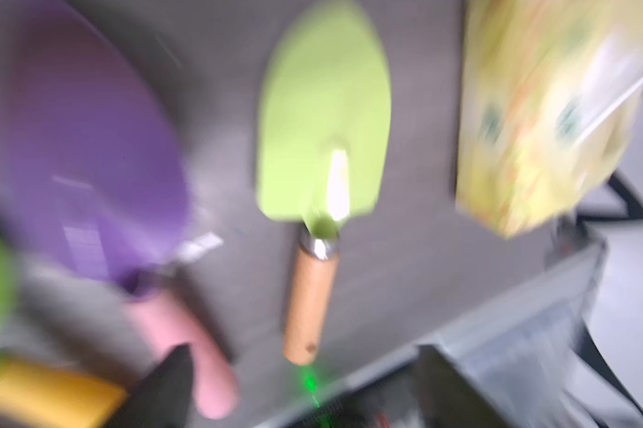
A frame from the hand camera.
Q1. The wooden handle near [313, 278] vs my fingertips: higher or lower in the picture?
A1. Higher.

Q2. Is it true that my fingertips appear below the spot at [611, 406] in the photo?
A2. No.

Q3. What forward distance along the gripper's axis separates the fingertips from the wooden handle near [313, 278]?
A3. About 7cm.

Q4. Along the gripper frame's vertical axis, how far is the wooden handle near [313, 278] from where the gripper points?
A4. Down 4cm.

